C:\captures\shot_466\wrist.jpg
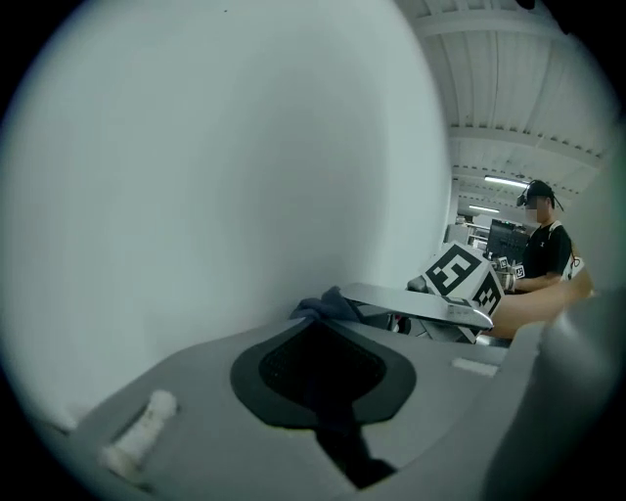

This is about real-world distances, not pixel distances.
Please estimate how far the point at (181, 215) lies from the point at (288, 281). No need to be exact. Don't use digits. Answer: Four inches
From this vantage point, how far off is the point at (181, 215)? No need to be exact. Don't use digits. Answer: Three inches
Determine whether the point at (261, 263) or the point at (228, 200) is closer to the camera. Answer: The point at (228, 200)
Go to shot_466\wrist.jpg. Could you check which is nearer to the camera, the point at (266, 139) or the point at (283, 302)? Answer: The point at (266, 139)
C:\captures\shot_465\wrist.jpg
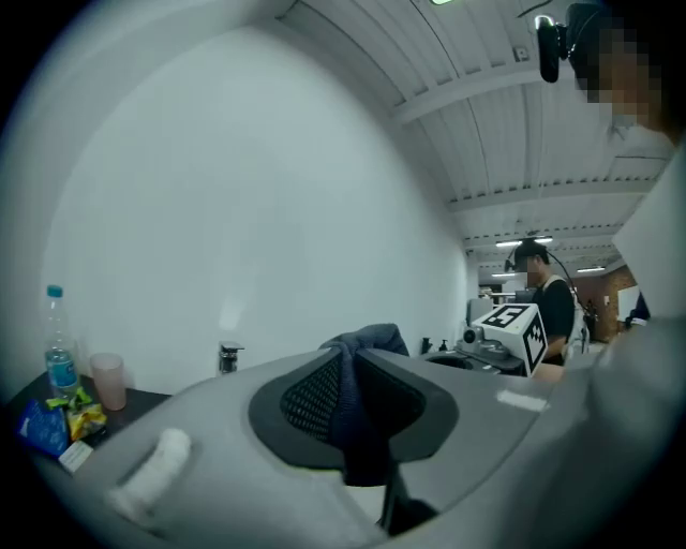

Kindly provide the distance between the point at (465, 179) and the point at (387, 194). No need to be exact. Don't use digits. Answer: Seventy-one inches
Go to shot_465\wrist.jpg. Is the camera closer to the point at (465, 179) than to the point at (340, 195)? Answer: No
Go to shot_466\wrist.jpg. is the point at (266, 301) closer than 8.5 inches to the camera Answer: Yes
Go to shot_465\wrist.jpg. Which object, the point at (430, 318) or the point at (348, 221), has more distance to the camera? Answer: The point at (430, 318)
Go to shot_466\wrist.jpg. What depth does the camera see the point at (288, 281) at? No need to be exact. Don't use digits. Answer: Five inches
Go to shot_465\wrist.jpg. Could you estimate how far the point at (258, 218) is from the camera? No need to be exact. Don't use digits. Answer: Sixteen inches
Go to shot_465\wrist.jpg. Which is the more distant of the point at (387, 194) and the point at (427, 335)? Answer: The point at (427, 335)
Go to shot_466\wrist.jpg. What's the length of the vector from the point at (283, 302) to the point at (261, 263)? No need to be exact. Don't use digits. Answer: Two inches
